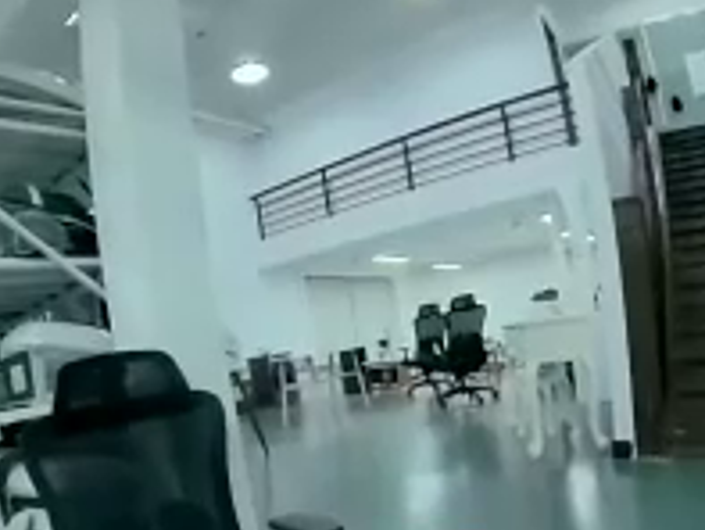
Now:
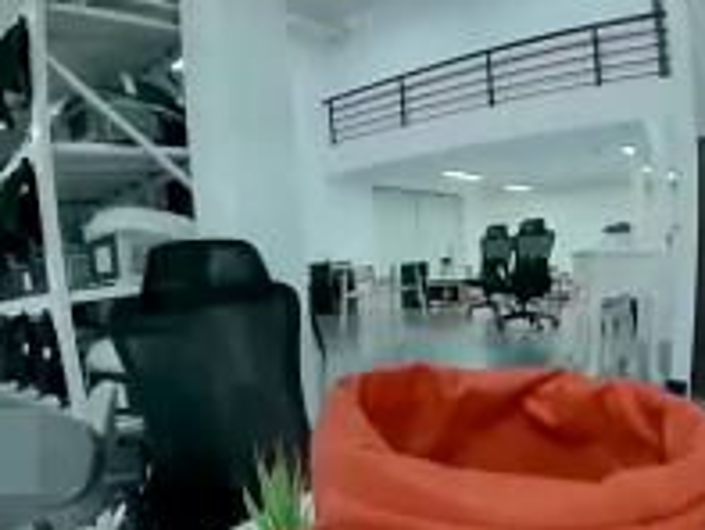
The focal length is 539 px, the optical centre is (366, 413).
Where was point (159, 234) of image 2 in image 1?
[73, 349]
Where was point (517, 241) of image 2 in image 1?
[449, 319]
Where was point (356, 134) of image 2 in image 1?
[284, 227]
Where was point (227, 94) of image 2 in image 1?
[136, 201]
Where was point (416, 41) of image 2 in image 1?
[335, 132]
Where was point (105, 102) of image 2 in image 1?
[11, 215]
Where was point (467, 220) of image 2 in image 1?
[399, 301]
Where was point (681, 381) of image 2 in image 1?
[625, 441]
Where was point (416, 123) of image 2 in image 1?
[341, 212]
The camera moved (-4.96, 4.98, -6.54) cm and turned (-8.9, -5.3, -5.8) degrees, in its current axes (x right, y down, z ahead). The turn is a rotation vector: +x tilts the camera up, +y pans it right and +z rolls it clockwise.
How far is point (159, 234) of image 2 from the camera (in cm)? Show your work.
Match in image 1: (73, 349)
Lens distortion: too large to triangulate
Estimated depth ≈ 151.8 cm
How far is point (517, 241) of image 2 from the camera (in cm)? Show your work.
Match in image 1: (449, 319)
Lens distortion: too large to triangulate
Estimated depth ≈ 471.3 cm
